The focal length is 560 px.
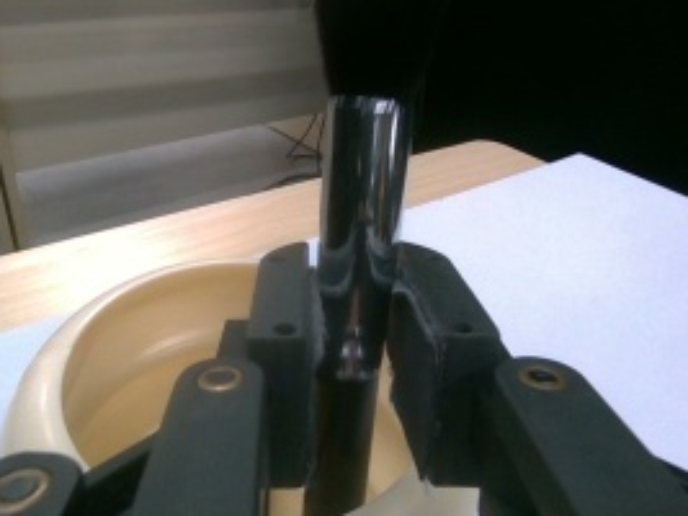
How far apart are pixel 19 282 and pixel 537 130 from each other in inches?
42.92

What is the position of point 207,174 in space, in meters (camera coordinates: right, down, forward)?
(-0.455, -0.278, 1.821)

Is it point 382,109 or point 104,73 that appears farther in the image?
point 104,73

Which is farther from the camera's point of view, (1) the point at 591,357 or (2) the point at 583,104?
(2) the point at 583,104

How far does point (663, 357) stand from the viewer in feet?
0.994

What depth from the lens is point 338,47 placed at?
78 millimetres

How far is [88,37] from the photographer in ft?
4.048

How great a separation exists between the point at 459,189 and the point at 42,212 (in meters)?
1.327

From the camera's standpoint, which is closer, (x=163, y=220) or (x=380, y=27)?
(x=380, y=27)

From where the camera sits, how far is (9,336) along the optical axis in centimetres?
24.5

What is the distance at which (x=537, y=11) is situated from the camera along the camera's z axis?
111.1 cm

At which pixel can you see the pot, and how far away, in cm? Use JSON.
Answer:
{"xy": [135, 321], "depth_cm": 13.6}

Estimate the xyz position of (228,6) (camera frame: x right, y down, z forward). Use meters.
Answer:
(-0.309, -0.665, 1.451)

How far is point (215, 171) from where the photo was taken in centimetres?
184.1

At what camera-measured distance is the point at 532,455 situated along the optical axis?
0.060 metres

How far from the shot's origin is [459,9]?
1.265 meters

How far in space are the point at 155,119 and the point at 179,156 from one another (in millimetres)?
371

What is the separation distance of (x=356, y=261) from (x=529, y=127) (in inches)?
47.82
